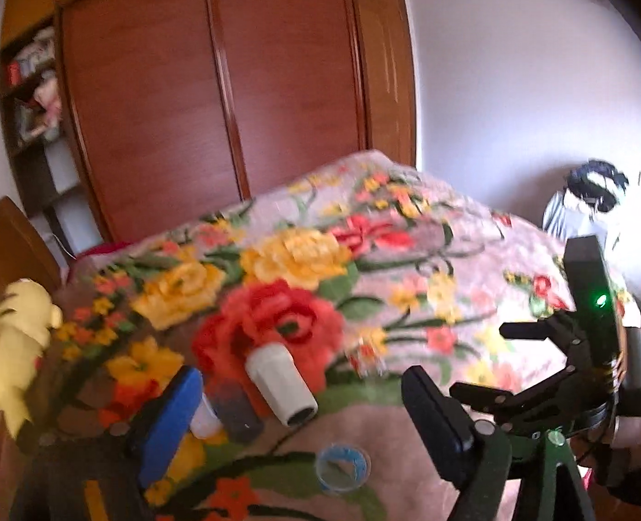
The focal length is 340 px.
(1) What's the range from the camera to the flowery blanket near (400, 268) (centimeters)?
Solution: 83.0 cm
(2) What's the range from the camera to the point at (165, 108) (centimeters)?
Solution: 96.9 cm
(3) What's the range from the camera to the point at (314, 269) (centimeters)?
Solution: 82.9 cm
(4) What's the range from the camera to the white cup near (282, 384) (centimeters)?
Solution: 46.0 cm
